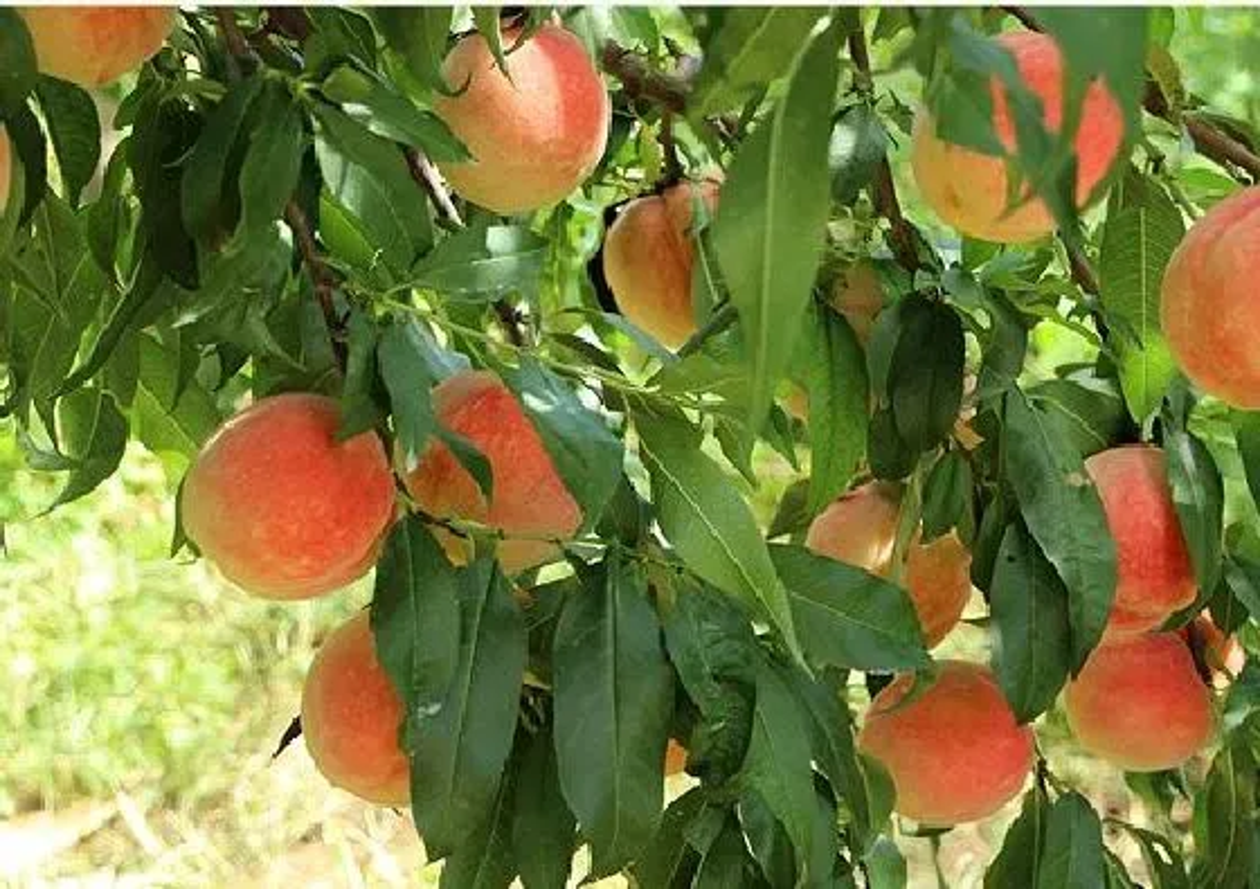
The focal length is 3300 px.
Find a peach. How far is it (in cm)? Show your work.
Position in the image: (986, 174)
Endpoints: (937, 214), (1101, 82)
Span in the image = sqrt((1101 - 937)^2 + (214 - 82)^2) = 211 px
Real span ≈ 7.5 cm
Distance from the camera = focal length * real span / span in the image = 3300 * 7.5 / 211 = 117.3 cm
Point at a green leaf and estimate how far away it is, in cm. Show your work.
Position in the image: (777, 212)
Endpoints: (750, 424), (808, 10)
Span in the image = sqrt((808 - 750)^2 + (424 - 10)^2) = 418 px
Real span ≈ 11.7 cm
Distance from the camera = focal length * real span / span in the image = 3300 * 11.7 / 418 = 92.4 cm
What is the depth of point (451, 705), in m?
1.276
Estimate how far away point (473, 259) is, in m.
1.338
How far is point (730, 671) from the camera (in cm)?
131.7
